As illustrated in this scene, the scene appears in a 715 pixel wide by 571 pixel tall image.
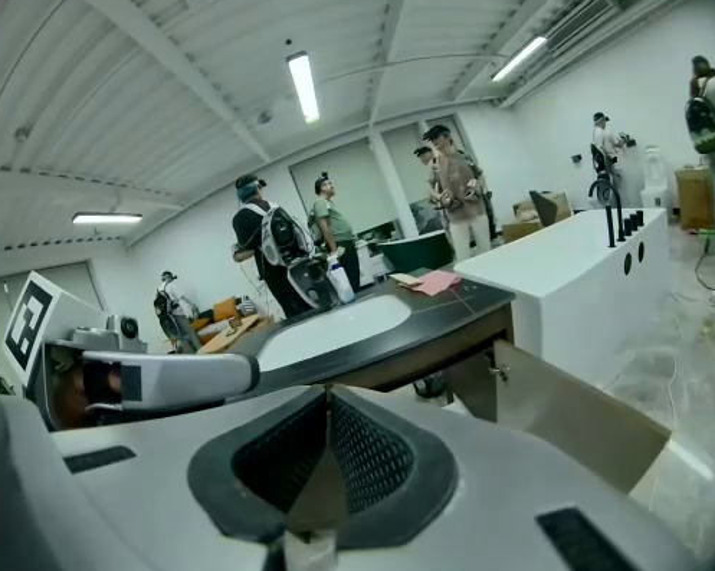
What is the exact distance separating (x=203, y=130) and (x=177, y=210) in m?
2.113

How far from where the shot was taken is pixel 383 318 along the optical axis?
0.545 m

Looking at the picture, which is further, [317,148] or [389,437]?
[317,148]

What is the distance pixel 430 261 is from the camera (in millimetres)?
3419

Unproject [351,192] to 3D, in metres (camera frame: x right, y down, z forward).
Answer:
(-0.078, -1.657, 3.702)

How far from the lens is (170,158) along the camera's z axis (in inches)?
79.40

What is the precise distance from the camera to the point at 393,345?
40.0 centimetres

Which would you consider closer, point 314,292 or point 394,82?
point 314,292

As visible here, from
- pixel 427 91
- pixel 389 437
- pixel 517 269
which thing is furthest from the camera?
pixel 427 91

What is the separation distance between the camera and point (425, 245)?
131.99 inches

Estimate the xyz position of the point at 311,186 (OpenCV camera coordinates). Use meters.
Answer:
(-0.786, -1.762, 3.598)

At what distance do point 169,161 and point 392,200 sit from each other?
3.574m

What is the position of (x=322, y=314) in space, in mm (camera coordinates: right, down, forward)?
(-121, 103, 764)

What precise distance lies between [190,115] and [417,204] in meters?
3.695

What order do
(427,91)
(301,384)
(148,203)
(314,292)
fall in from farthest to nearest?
(427,91) > (148,203) > (314,292) > (301,384)

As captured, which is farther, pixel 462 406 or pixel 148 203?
pixel 148 203

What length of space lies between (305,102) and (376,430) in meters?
2.825

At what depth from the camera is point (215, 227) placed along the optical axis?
134.93 inches

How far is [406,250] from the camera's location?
3.364 meters

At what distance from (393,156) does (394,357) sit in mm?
4143

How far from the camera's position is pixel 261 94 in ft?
5.933

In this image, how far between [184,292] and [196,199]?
6.080 ft

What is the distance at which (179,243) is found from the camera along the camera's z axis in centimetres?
338.8
